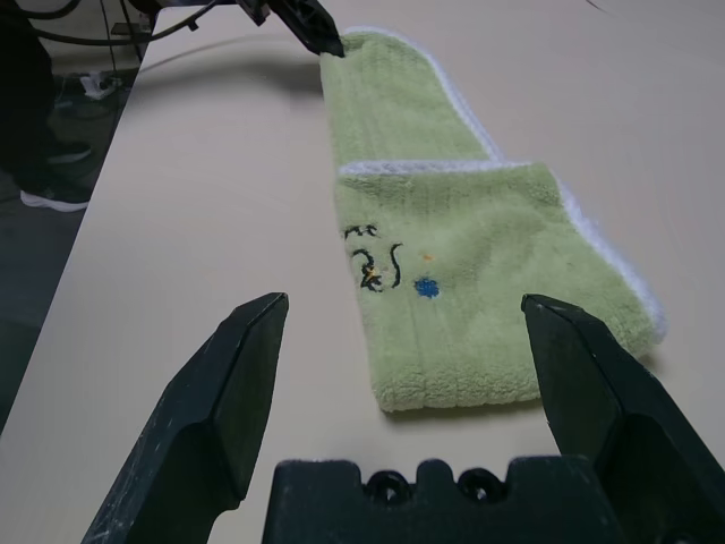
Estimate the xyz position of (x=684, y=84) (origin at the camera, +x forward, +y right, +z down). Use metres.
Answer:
(0.386, 0.286, -0.168)

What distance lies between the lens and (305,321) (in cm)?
20.2

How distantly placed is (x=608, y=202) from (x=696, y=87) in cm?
22.3

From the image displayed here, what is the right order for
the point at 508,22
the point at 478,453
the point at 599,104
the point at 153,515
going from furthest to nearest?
the point at 508,22
the point at 599,104
the point at 478,453
the point at 153,515

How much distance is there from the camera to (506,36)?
47.3 cm

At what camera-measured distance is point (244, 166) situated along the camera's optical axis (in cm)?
29.4

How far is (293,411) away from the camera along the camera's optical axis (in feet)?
0.560

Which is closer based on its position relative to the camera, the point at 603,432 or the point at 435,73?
the point at 603,432

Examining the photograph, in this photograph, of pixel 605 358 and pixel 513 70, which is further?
pixel 513 70

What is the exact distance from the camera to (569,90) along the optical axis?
14.86 inches

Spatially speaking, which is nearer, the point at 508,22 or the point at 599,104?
the point at 599,104

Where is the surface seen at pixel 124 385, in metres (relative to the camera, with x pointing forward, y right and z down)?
(0.179, -0.095, 0.045)

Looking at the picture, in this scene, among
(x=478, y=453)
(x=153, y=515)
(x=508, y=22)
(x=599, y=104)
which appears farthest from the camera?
(x=508, y=22)

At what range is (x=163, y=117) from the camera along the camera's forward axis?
345 mm

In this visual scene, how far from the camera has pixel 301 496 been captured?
6.0 centimetres

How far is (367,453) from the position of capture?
0.159 metres

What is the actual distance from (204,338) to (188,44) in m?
0.383

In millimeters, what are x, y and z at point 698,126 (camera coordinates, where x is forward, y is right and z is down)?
(331, 255, -112)

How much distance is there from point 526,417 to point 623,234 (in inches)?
5.26

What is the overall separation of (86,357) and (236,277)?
7.3cm

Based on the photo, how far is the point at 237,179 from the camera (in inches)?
11.14

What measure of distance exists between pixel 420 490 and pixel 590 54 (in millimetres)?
503

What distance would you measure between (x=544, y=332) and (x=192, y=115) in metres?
0.327
